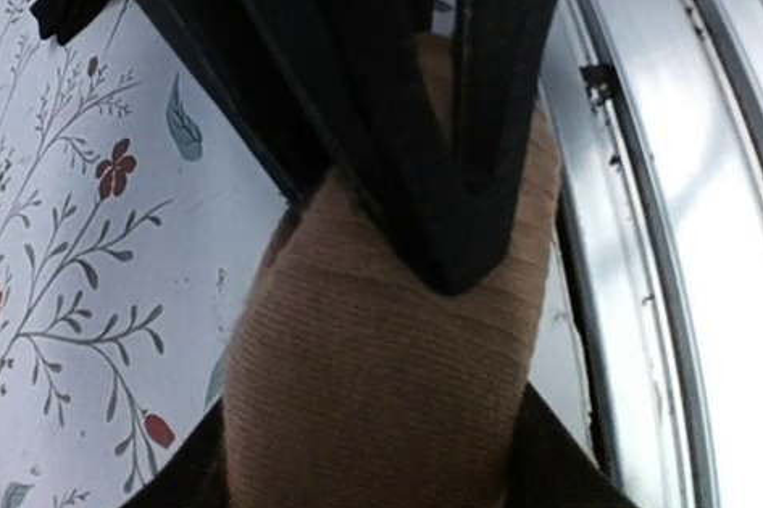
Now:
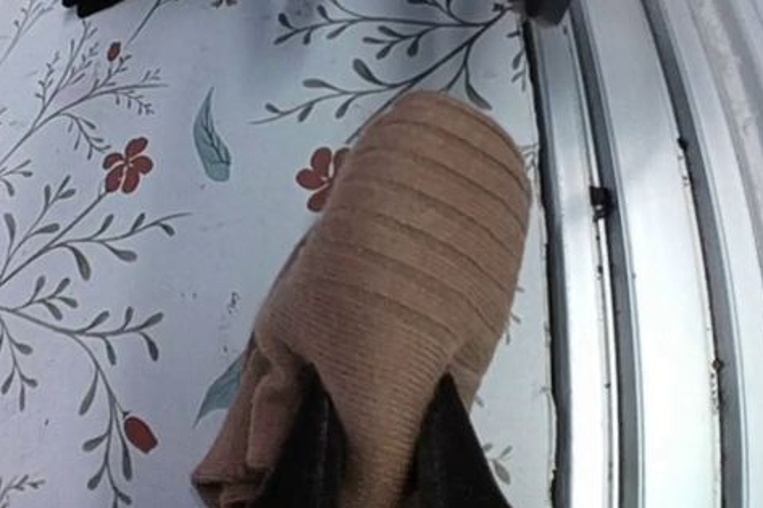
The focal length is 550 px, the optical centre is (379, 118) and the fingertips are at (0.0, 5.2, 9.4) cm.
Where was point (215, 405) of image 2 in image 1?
[218, 389]
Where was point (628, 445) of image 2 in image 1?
[686, 368]
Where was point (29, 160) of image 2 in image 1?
[37, 190]
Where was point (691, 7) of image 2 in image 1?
out of view
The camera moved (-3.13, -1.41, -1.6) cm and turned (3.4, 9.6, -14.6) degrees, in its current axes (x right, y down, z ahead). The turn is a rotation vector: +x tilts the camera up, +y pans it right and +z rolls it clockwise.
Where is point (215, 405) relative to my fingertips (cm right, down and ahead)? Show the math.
In image 1: (218, 389)
Lens distortion: large, but it mostly cancels out here
With the camera's turn undone = (218, 389) rotated by (-3.4, -9.6, 14.6) degrees = (29, 386)
Disparity in x = 29 - 215 = -186 px
Pixels from centre = 29 - 379 = -350 px
Depth = (focal length * move right - pixels from centre * move ahead) / disparity = (550 * (-3.13) - (-350) * (-1.6)) / (-186) = (-1721.5 - 560) / (-186) = -2281.5 / (-186) = 12.3 cm
Right of the camera: about -4.2 cm
Down from the camera: about 7.3 cm
From the fingertips = (right, down, depth) - fingertips = (-4.2, 7.3, 12.3) - (0.0, 5.2, 9.4) = (-4.2, 2.1, 2.9) cm
Would the fingertips close on that exact spot? no
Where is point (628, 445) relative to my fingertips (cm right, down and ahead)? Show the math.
In image 1: (686, 368)
Lens distortion: too large to triangulate
Depth by eye: about 10.7 cm
Right of the camera: about 6.0 cm
Down from the camera: about 7.9 cm
From the fingertips = (right, down, depth) - fingertips = (6.0, 7.9, 10.7) - (0.0, 5.2, 9.4) = (6.0, 2.7, 1.3) cm
Would the fingertips close on that exact spot? no
